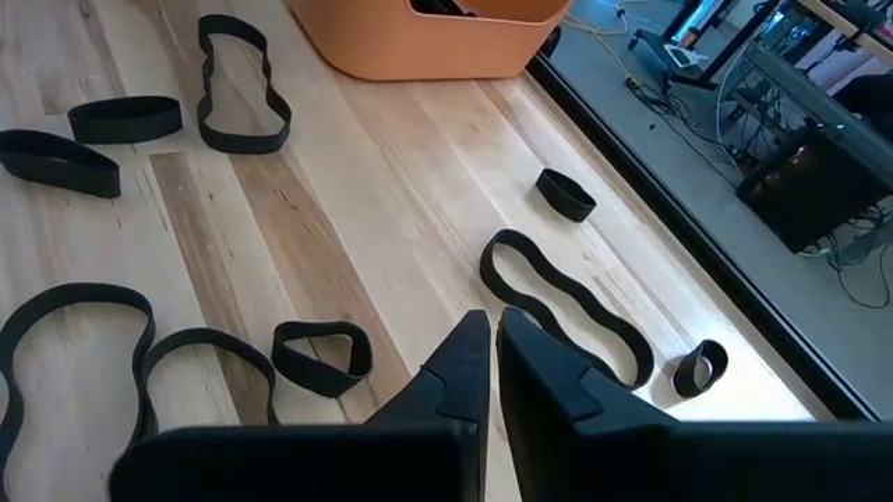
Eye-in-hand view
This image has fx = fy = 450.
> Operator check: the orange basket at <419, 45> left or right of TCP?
left
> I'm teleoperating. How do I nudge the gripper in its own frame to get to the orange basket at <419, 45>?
left 4.1 centimetres / up 8.5 centimetres / forward 32.5 centimetres
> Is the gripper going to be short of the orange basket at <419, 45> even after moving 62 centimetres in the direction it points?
no
